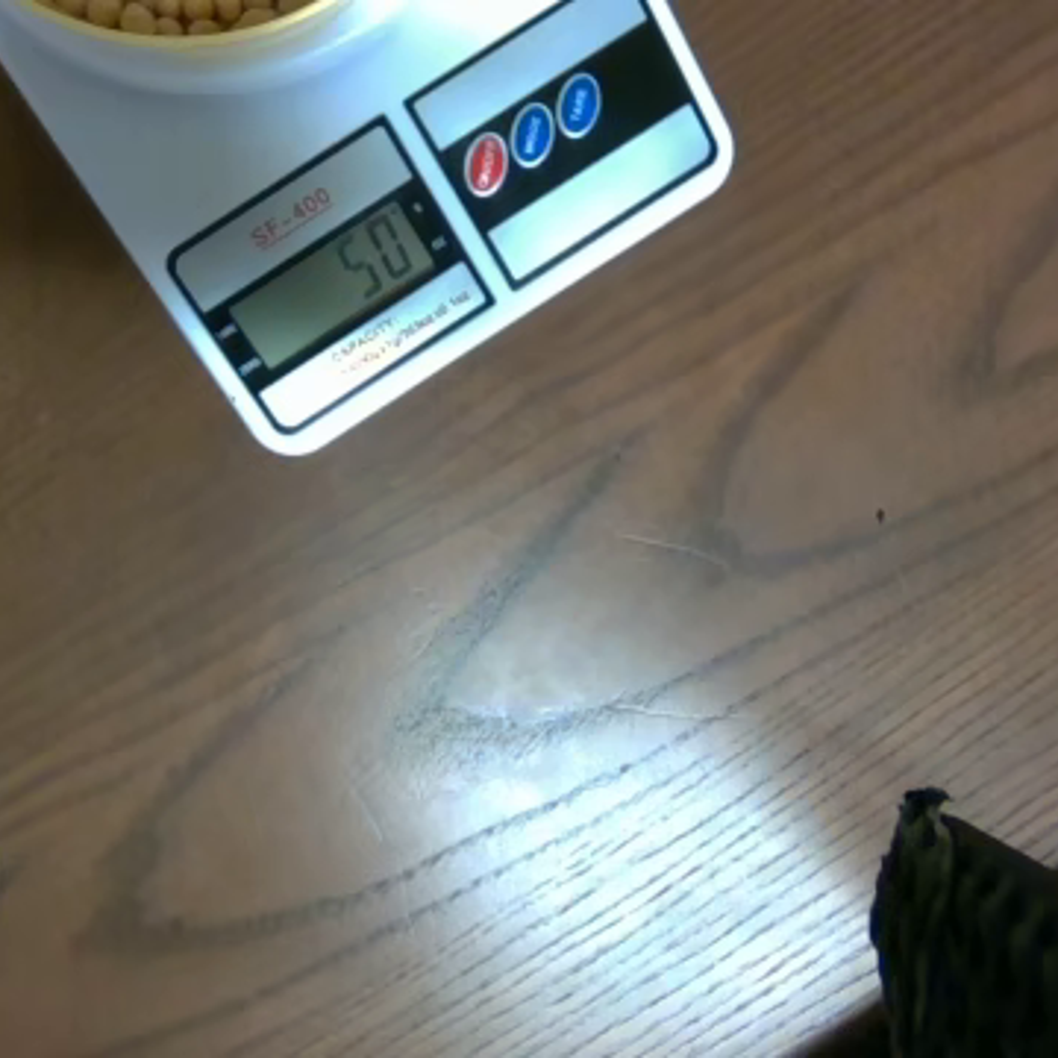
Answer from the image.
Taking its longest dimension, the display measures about five centimetres.
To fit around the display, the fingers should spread two centimetres.
